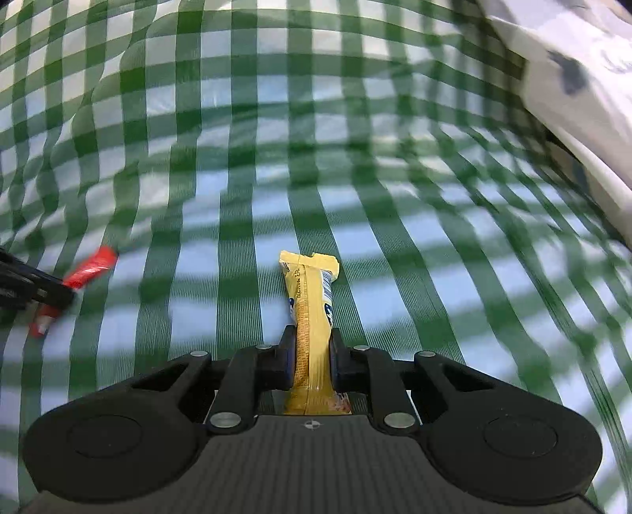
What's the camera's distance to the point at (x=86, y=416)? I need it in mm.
That's 46 mm.
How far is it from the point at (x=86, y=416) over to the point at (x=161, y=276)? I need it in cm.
Around 16.2 cm.
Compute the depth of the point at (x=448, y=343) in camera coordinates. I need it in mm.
The camera is 164 mm from the point at (x=448, y=343).
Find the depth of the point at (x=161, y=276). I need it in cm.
Approximately 19.5 cm.
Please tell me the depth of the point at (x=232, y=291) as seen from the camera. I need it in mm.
About 189 mm from the camera.
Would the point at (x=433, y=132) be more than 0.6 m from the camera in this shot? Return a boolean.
false
